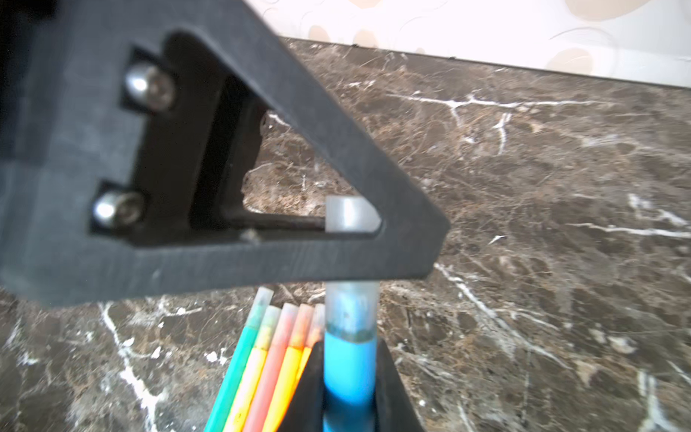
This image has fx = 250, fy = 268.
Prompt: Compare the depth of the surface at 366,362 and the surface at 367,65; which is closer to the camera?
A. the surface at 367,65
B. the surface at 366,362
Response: B.

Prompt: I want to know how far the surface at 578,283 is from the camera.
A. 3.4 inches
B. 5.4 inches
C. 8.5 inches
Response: C.

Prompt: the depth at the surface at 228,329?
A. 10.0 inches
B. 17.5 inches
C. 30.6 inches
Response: A.

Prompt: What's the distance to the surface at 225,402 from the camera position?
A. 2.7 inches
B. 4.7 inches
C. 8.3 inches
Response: C.

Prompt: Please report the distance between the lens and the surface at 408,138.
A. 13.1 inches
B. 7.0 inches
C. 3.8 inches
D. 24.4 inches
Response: A.

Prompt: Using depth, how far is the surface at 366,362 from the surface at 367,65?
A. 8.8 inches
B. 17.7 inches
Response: B.

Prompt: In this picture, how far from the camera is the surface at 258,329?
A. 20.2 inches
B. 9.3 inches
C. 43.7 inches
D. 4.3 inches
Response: B.

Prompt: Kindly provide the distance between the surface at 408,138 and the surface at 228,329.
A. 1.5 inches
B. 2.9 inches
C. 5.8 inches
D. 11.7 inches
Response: D.

